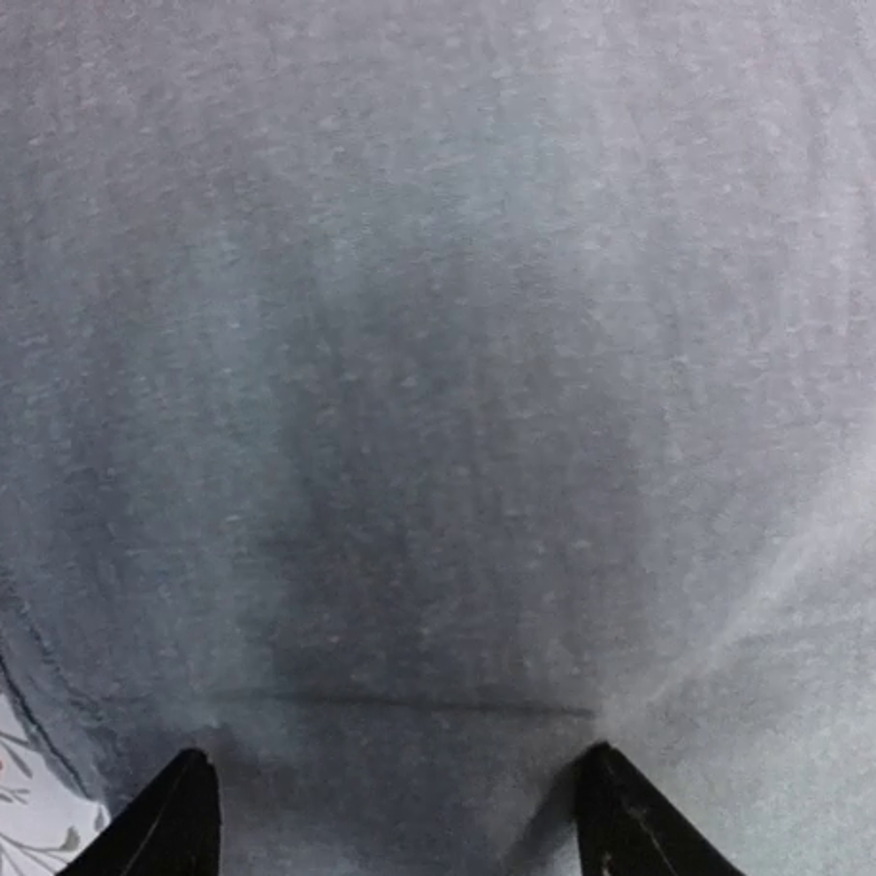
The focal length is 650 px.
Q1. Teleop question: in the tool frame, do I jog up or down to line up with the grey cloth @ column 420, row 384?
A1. Up.

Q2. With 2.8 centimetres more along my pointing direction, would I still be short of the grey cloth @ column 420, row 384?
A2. Nope.

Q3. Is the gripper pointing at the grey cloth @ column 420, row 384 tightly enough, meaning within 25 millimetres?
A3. Nope.

